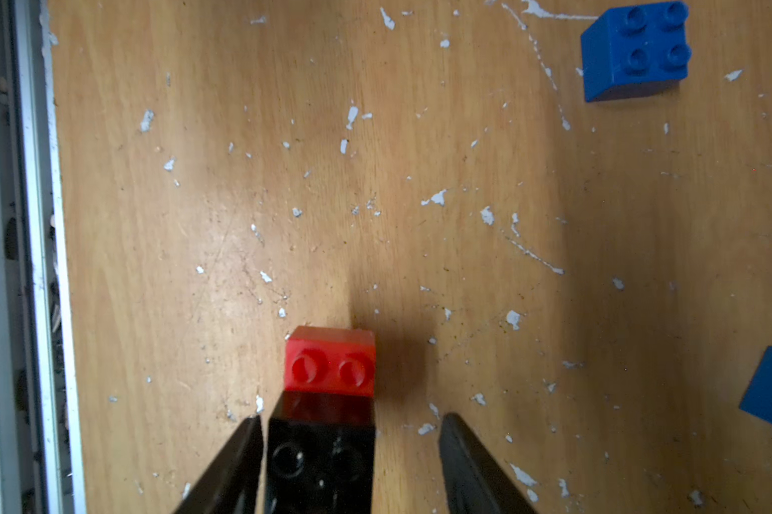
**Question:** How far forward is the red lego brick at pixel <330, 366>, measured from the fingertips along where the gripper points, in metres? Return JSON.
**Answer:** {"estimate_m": 0.019}

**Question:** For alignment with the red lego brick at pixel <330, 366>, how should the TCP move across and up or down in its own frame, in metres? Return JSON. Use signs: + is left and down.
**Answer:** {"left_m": 0.005, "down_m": -0.005}

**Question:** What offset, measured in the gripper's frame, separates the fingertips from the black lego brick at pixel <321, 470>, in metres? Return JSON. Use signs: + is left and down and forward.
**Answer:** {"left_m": 0.006, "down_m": 0.003, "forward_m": -0.008}

